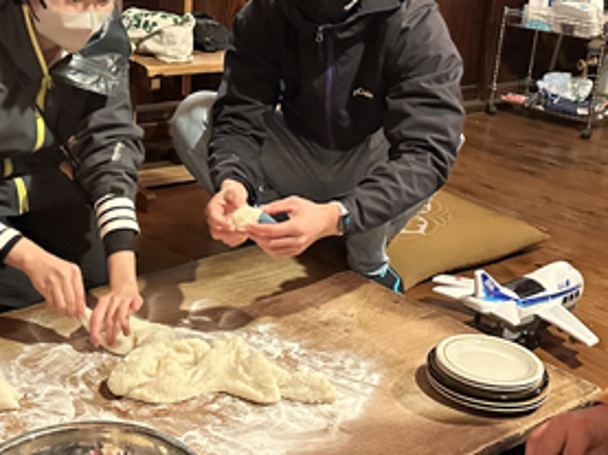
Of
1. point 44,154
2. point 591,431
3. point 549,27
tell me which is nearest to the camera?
point 591,431

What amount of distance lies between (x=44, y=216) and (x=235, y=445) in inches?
42.4

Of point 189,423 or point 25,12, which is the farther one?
point 25,12

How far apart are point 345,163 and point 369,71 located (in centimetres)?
32

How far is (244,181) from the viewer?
229 centimetres

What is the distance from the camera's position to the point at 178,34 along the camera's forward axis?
134 inches

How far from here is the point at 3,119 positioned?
2094 mm

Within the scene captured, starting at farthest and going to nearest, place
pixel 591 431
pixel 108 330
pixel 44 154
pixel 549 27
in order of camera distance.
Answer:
1. pixel 549 27
2. pixel 44 154
3. pixel 108 330
4. pixel 591 431

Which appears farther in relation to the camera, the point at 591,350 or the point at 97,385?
the point at 591,350

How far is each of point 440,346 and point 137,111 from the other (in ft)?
7.83

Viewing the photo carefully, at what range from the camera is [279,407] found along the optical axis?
1604 mm

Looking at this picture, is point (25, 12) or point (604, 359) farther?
point (604, 359)

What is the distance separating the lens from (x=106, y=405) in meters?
1.55

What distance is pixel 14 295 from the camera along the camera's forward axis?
2139mm

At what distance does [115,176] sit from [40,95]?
278 millimetres

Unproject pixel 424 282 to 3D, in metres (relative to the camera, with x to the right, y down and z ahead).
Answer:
(0.37, 0.17, 2.89)

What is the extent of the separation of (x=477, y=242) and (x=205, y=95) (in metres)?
1.06

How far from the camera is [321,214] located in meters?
2.04

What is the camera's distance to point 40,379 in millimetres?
1602

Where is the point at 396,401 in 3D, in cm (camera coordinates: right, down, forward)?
(16, 31, 168)

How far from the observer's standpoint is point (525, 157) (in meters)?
4.49

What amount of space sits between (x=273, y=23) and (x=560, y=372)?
1181 millimetres

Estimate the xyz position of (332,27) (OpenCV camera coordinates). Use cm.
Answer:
(7, -52, 237)
